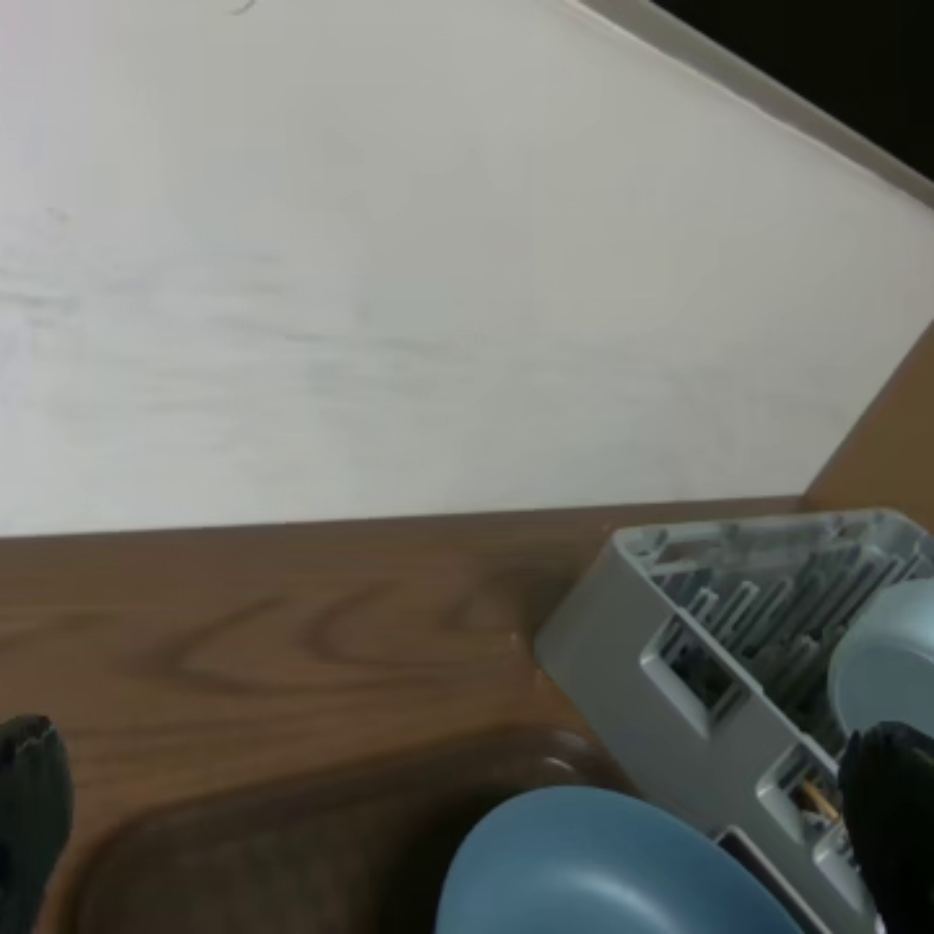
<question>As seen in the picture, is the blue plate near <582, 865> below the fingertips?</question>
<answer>Yes.</answer>
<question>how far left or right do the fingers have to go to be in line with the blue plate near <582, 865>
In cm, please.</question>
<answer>Close to 6.1 cm right.</answer>
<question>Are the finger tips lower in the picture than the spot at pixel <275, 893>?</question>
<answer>No.</answer>
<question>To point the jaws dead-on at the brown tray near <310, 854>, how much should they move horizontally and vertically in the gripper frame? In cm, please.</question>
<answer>Go 6.7 cm left and 25.1 cm down.</answer>
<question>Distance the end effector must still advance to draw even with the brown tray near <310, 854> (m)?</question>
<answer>Approximately 0.192 m.</answer>
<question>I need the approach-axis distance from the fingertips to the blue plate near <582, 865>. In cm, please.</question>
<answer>21.0 cm ahead.</answer>
